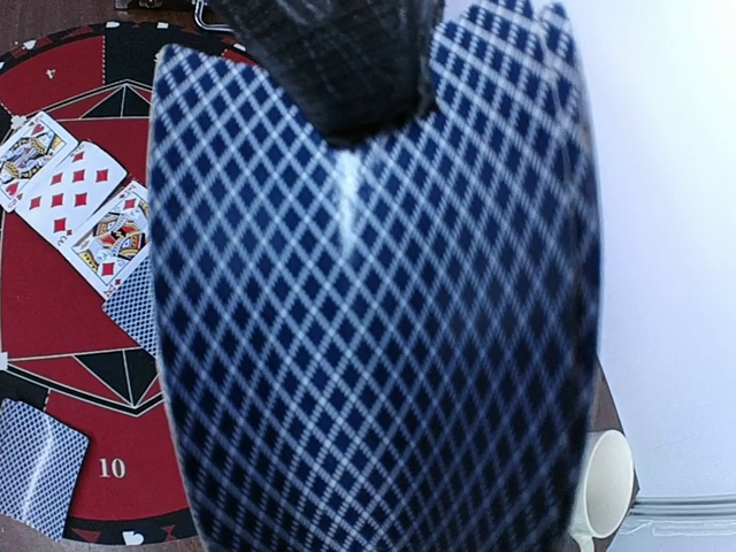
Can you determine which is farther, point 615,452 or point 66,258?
point 615,452

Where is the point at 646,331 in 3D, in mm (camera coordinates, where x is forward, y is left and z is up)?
(452, -383, -83)

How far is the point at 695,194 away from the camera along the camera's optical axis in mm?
354

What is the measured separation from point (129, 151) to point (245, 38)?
30.4 cm

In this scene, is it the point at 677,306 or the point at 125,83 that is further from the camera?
the point at 677,306

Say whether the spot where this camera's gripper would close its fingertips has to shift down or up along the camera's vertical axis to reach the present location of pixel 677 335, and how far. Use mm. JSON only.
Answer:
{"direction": "down", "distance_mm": 30}

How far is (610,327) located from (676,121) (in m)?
0.30

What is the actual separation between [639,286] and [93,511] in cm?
63.0

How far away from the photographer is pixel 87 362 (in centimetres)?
21.9

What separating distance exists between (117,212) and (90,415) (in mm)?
152

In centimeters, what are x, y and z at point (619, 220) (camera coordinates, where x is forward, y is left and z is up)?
(44.6, -32.6, 7.0)

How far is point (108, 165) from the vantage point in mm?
257

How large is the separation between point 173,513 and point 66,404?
10.7 centimetres

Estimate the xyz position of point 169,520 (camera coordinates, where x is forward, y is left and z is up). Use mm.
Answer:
(211, 144, -174)

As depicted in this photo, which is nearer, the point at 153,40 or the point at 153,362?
the point at 153,362

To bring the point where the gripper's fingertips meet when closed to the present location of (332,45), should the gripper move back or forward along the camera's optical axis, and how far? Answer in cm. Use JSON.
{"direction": "back", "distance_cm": 4.7}

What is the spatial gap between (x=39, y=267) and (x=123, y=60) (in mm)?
219

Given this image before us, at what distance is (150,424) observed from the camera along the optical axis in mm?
229

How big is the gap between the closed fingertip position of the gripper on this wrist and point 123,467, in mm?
224

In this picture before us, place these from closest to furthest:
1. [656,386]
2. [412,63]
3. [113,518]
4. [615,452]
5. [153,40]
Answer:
[412,63] → [113,518] → [615,452] → [153,40] → [656,386]

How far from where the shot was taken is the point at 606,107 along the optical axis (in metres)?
0.41

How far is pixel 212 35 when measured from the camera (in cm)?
35.2

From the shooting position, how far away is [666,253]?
40.5cm

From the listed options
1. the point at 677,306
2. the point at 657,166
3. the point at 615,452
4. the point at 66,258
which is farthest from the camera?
the point at 677,306

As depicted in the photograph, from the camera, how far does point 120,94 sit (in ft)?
0.93

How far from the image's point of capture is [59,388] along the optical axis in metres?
0.20

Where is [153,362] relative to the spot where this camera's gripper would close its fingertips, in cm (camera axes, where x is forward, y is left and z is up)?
(15.2, 15.8, -0.9)
